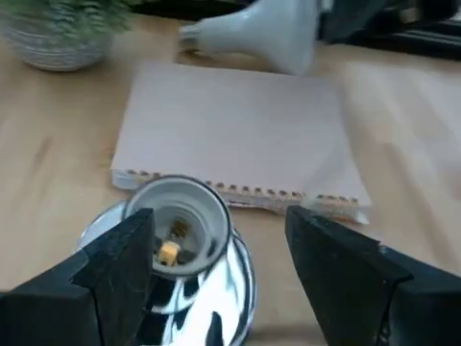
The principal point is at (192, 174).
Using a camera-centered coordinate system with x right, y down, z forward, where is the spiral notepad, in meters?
0.040, -0.034, 0.245

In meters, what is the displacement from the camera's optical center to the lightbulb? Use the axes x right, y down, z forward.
0.057, -0.125, 0.273

